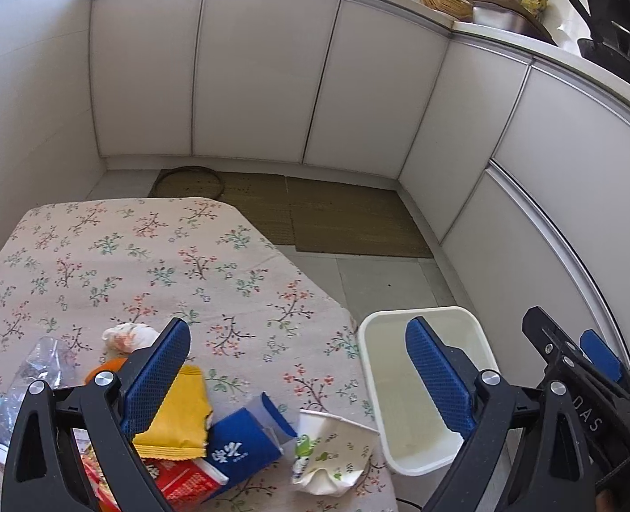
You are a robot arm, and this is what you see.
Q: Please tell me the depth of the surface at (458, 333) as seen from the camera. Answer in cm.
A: 41.7 cm.
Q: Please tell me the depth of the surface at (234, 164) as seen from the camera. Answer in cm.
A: 96.8 cm.
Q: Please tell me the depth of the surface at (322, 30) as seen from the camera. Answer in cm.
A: 63.2 cm.
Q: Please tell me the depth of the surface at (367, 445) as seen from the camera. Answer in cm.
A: 21.5 cm.
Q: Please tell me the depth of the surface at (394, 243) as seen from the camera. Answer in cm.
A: 92.4 cm.
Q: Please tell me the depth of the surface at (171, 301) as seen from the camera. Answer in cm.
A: 30.5 cm.
